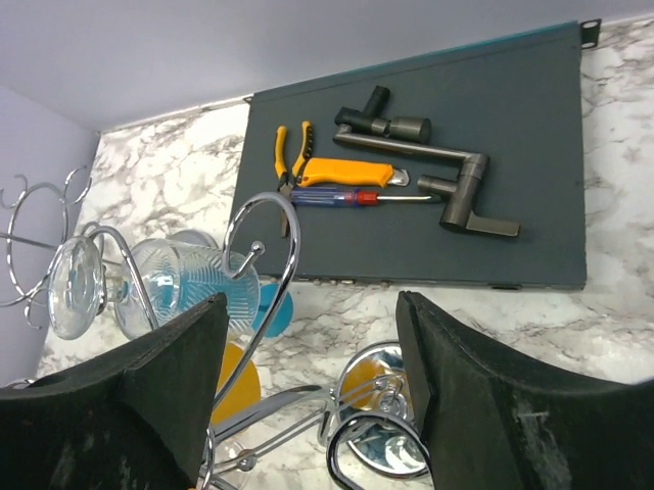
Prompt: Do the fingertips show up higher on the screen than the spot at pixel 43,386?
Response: Yes.

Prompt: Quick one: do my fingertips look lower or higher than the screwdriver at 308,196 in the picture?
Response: Lower.

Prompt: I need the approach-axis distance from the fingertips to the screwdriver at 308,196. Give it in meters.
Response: About 0.299 m.

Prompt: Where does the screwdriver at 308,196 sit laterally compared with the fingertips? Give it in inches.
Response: Left: 0.8 in.

